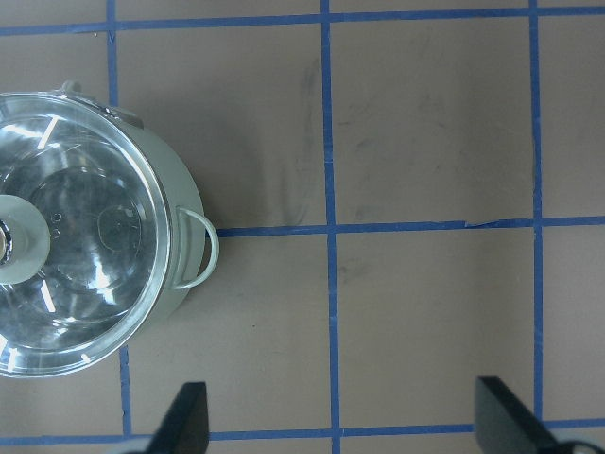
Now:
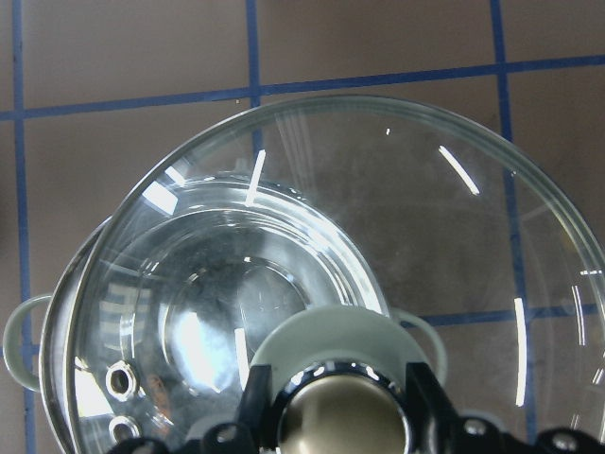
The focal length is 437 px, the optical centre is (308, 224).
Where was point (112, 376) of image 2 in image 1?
out of view
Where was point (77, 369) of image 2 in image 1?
out of view
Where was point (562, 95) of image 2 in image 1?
[375, 45]
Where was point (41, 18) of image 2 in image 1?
out of view
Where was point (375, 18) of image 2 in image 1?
out of view
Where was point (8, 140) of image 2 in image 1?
out of view
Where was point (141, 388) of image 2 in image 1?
out of view
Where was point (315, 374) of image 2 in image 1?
out of view
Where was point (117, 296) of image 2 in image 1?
out of view
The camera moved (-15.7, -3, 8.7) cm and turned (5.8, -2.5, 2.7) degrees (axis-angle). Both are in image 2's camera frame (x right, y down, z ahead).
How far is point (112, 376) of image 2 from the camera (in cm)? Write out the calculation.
Match in image 1: out of view, so can't triangulate
Estimated depth ≈ 20.9 cm
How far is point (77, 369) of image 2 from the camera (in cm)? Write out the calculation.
Match in image 1: out of view, so can't triangulate
Estimated depth ≈ 19.7 cm
